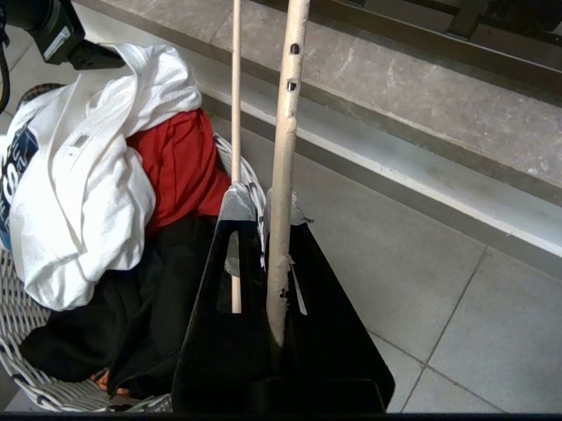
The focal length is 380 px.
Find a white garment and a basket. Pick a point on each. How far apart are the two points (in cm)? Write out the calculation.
White garment: at (82, 197), depth ≈ 36.2 cm
Basket: at (15, 314), depth ≈ 48.6 cm
Gap across the image ≈ 19.8 cm
Depth gap = 48.6 − 36.2 = 12.4 cm
Total distance = √(gap across the image² + depth gap²) = √(19.8² + 12.4²) = 23.4 cm
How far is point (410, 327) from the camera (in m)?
0.648
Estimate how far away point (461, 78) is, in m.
0.460
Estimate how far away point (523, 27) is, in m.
0.408
